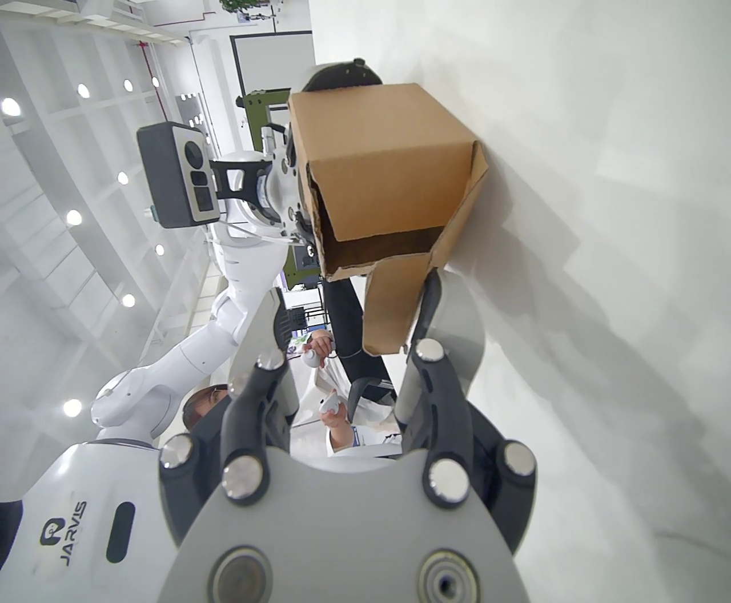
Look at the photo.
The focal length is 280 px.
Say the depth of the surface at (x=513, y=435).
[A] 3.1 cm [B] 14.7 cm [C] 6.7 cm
[B]
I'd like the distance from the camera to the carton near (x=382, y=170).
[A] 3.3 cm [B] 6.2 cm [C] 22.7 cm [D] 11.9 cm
[D]
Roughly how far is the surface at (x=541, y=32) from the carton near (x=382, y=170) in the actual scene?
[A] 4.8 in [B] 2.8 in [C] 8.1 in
[B]
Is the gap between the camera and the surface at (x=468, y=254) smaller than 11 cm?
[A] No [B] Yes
[A]
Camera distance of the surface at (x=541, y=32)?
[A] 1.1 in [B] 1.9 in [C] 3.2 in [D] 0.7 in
[C]
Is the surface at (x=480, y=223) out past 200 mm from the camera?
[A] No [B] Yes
[A]
